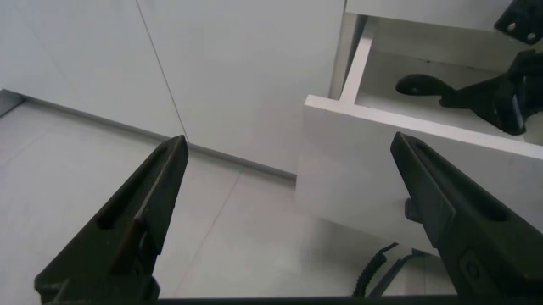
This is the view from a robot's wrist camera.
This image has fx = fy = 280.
### i need the depth for the point at (514,169)
Give it in inches. Number only.
9.2

### Measured from the camera, is the point at (293,214) farther than the point at (372,180)?
yes

### From where the camera sits, does the point at (204,87) lie nearer than the point at (122,107)?
yes

### Of the point at (186,278) and the point at (501,230), which sits deeper in the scene?
point at (186,278)

### The point at (501,230) is how far from the point at (514,169), in inches? Number only.
8.4

### how far is it the point at (122,107) to the point at (293,214)
Give it in inches. Number only.
22.3

